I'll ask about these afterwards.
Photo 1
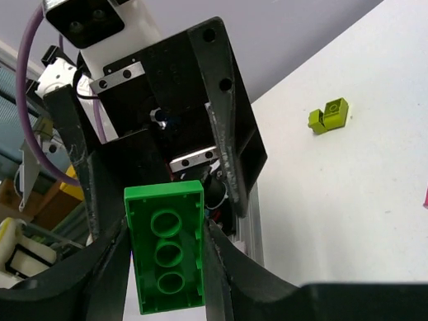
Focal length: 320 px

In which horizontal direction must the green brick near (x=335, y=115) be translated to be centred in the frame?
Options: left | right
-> left
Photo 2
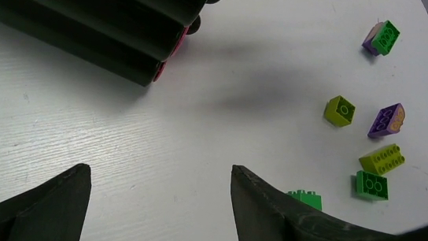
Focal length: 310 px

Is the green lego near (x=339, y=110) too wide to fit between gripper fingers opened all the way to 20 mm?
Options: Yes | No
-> Yes
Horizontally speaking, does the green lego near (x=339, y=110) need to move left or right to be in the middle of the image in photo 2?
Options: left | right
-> left
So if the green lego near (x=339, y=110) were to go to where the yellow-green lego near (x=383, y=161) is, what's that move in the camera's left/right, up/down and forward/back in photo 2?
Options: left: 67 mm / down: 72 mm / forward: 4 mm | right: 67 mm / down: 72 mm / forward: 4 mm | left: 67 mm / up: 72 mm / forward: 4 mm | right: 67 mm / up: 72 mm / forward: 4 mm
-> right: 67 mm / down: 72 mm / forward: 4 mm
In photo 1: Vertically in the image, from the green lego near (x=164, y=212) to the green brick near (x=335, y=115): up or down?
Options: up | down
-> up
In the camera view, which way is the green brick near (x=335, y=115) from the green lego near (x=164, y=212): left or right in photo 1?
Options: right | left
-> right
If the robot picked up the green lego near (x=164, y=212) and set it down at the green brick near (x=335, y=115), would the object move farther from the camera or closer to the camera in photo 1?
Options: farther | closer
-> farther
